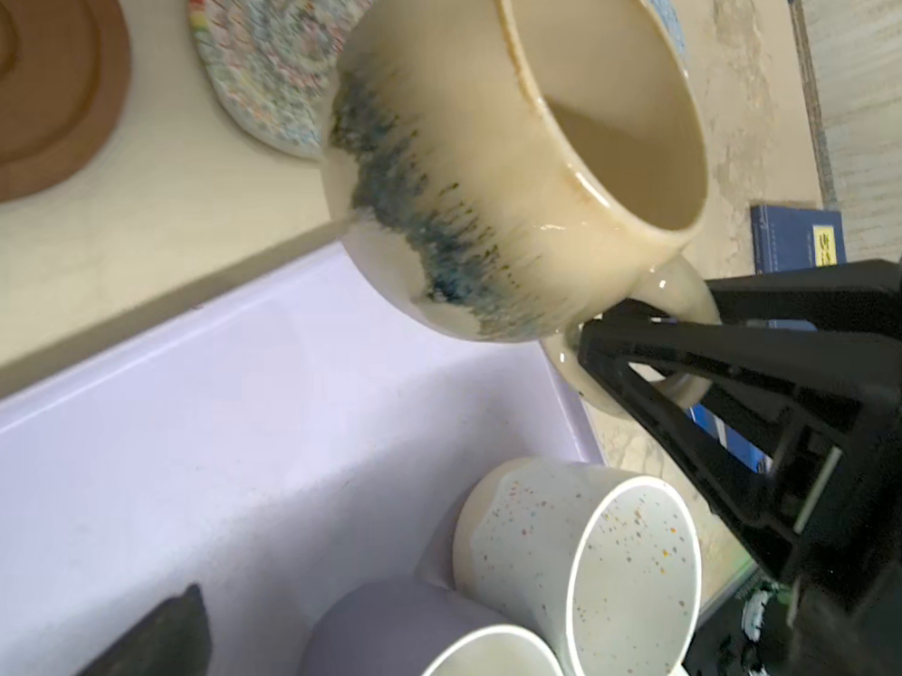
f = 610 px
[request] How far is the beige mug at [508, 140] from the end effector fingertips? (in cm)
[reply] The fingertips are 8.6 centimetres from the beige mug at [508, 140].
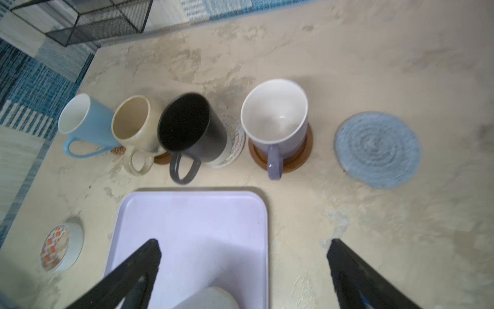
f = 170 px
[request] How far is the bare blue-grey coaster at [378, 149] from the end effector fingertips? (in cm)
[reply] The fingertips are 26.4 centimetres from the bare blue-grey coaster at [378, 149].
